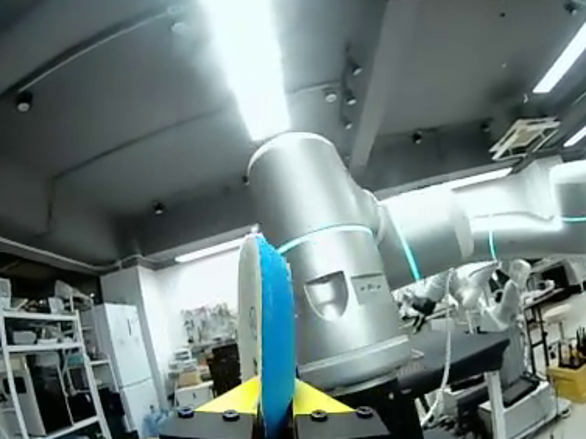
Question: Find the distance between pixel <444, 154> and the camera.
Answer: About 501.9 centimetres from the camera.

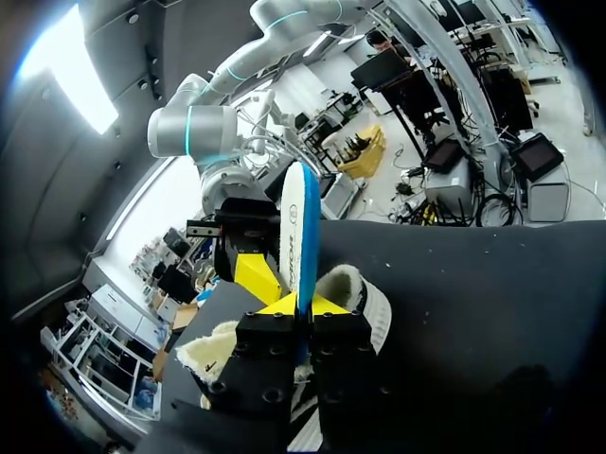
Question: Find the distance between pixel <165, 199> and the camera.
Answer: About 377.1 centimetres from the camera.

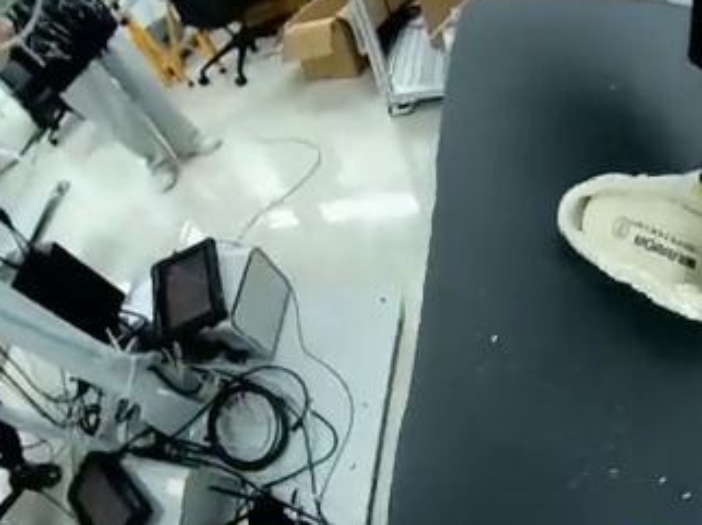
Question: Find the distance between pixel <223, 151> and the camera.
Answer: About 197.1 centimetres from the camera.

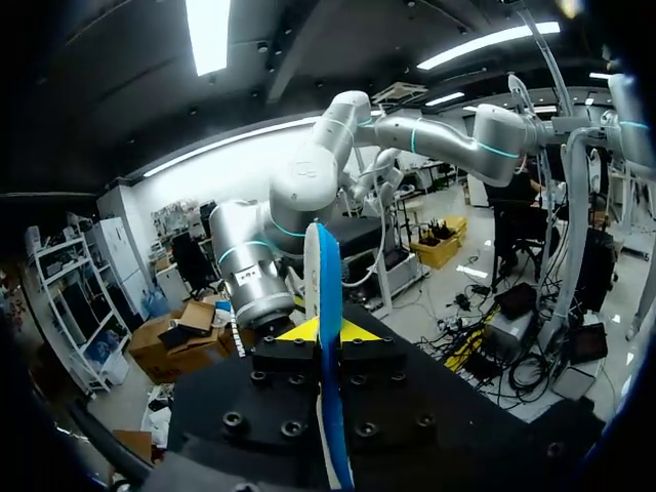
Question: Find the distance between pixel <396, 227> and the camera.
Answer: About 217.0 centimetres from the camera.

